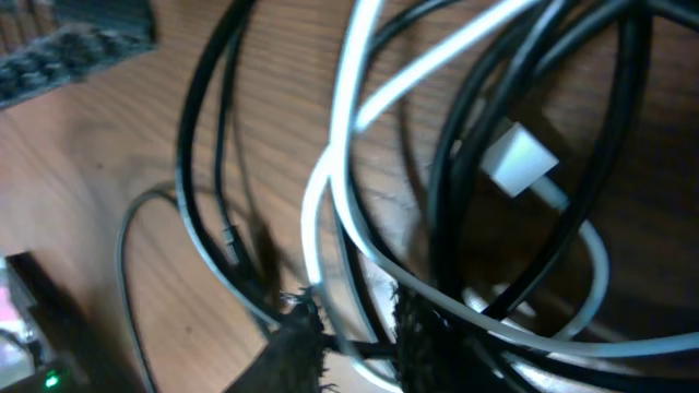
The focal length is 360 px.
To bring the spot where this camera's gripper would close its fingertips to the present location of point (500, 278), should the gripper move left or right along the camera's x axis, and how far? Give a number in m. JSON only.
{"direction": "right", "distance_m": 0.044}

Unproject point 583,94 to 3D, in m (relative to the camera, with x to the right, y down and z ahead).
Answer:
(0.055, -0.023, 0.081)

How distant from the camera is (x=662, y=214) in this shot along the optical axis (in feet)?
0.253

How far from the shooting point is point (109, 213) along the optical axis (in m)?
0.254

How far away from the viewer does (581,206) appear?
83mm

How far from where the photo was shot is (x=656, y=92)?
74 millimetres

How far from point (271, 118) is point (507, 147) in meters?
0.089

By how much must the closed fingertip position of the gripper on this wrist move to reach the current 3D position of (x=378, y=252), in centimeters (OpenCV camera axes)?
(1.0, -1.7, 1.6)

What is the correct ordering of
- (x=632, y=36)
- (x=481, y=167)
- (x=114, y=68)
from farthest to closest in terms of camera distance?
(x=114, y=68)
(x=481, y=167)
(x=632, y=36)

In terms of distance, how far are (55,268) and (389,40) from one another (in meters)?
0.416

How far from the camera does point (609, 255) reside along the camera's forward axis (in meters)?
0.084

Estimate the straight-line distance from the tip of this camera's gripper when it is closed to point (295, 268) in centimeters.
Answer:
5.7

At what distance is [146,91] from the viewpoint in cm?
19.5

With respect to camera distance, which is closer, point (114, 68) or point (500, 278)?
point (500, 278)

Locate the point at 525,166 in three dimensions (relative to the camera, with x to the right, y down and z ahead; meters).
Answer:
(0.046, -0.007, 0.090)

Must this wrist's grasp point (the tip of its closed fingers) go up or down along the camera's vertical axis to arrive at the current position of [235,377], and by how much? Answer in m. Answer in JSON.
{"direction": "down", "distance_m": 0.064}

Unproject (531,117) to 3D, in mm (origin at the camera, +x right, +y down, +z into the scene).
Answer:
(47, -20, 89)

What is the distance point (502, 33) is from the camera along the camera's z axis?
0.089m

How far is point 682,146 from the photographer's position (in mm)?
73

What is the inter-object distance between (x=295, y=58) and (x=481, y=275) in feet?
0.319

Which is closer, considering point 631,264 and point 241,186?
point 631,264

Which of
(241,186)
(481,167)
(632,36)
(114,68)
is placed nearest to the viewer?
(632,36)

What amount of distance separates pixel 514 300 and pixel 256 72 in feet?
0.401

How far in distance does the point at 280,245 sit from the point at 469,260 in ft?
0.262

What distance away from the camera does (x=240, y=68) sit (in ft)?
0.483

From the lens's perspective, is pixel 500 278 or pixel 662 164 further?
pixel 500 278

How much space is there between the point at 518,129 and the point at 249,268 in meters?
0.123
